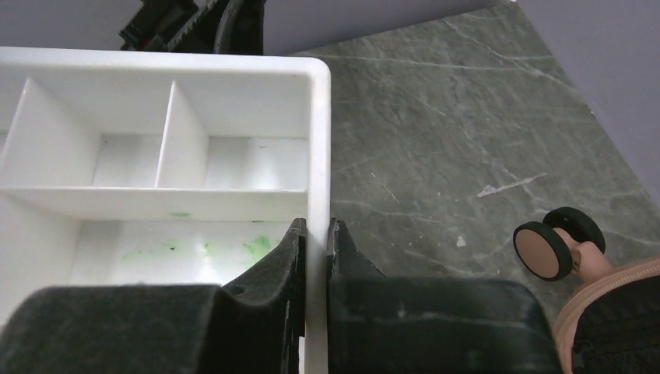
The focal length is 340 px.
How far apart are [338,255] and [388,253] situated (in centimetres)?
30.8

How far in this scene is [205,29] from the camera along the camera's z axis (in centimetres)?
19.3

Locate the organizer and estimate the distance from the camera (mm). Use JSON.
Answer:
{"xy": [233, 66], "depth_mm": 150}

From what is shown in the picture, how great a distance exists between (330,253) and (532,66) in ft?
1.764

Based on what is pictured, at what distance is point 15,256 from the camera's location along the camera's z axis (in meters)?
0.145

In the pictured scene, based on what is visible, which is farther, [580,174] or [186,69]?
[580,174]

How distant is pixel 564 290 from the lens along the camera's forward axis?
1.277 feet

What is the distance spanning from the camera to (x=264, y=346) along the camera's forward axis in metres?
0.049

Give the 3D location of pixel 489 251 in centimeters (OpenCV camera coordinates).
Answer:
(18.4, 7.9, 40.2)

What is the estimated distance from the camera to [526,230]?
11.90 inches

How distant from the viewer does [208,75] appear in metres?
0.152

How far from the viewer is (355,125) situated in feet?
1.470

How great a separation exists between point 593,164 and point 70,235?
0.561m

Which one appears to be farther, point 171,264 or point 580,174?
point 580,174

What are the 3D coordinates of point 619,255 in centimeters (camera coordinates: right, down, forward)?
(34.8, 8.6, 41.0)

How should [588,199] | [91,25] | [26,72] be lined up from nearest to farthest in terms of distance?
1. [26,72]
2. [91,25]
3. [588,199]

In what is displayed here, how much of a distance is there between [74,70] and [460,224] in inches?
15.26

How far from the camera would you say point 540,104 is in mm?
480
